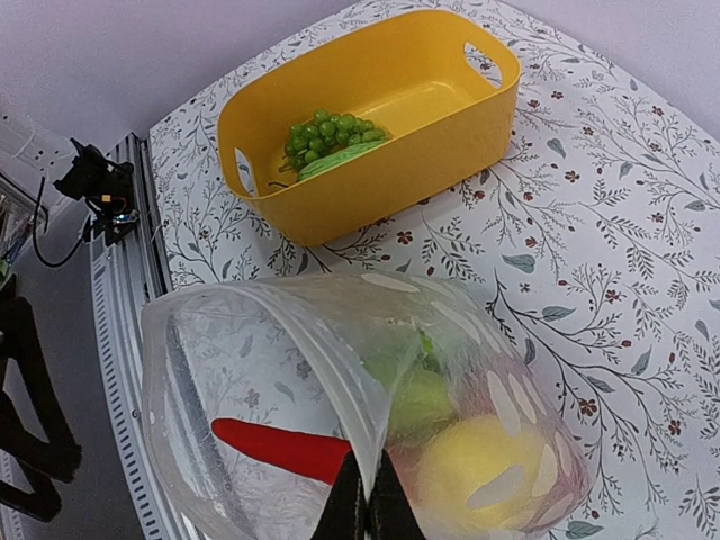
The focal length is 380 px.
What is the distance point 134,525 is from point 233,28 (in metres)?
0.866

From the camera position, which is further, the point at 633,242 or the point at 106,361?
the point at 106,361

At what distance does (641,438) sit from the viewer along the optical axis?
0.796 feet

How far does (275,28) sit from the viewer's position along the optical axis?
2.316 ft

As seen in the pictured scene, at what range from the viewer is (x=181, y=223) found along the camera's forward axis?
50.9 centimetres

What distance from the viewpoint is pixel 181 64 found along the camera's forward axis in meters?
0.664

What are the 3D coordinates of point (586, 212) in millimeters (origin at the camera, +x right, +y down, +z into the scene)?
(233, -57, 347)

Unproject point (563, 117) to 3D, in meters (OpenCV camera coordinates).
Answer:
(0.251, -0.187, 0.408)

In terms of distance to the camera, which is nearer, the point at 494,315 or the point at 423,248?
the point at 494,315

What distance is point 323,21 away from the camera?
0.680 metres

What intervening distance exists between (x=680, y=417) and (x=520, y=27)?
0.598 meters

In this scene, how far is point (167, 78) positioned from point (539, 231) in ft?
2.487

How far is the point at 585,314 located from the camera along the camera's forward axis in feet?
1.004

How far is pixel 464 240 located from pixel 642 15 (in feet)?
1.354

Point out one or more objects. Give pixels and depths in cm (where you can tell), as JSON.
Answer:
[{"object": "zipper", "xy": [321, 350]}, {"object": "yellow basket", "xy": [450, 124], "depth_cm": 30.8}, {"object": "green pod", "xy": [325, 161]}]

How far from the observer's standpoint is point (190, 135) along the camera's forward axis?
2.010 feet

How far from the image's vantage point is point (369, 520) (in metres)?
0.070
